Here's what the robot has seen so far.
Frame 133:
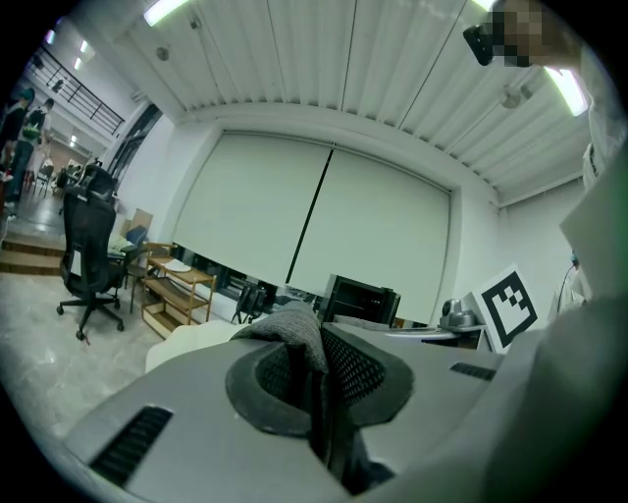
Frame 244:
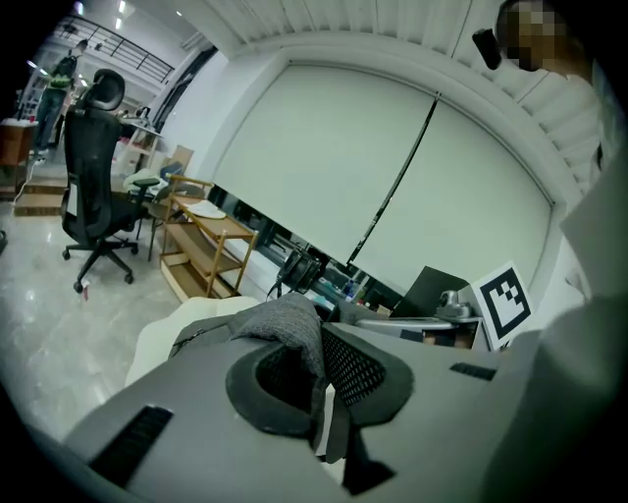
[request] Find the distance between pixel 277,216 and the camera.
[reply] 3.9 feet
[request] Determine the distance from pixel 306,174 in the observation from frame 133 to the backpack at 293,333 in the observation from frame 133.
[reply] 5.8 feet
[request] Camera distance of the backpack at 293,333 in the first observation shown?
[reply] 0.3 feet
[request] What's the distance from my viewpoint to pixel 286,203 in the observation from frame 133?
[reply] 5.0 feet
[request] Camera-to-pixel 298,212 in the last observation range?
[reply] 3.7 feet
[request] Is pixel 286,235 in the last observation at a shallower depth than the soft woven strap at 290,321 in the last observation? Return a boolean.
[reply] false
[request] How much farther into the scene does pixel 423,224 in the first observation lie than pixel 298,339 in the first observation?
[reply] 4.7 feet
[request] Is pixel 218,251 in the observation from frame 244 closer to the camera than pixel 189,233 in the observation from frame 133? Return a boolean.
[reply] true
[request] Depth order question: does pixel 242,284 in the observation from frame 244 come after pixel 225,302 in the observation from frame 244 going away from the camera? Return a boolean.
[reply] true
